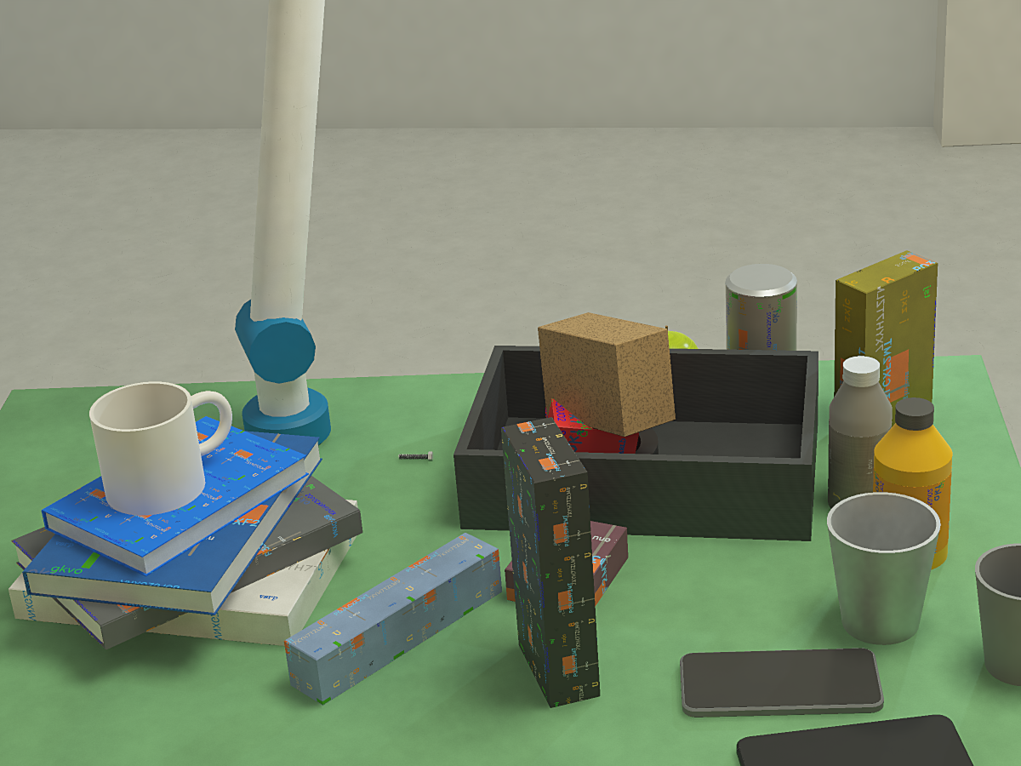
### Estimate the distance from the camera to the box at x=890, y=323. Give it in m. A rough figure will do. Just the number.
1.7

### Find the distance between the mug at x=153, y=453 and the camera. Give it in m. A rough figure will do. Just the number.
1.5

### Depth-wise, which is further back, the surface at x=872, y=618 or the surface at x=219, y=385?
surface at x=219, y=385

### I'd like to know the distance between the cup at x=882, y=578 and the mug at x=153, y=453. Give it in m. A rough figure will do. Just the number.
0.6

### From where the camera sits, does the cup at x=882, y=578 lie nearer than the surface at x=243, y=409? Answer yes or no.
yes

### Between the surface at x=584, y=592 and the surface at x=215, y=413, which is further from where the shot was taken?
surface at x=215, y=413

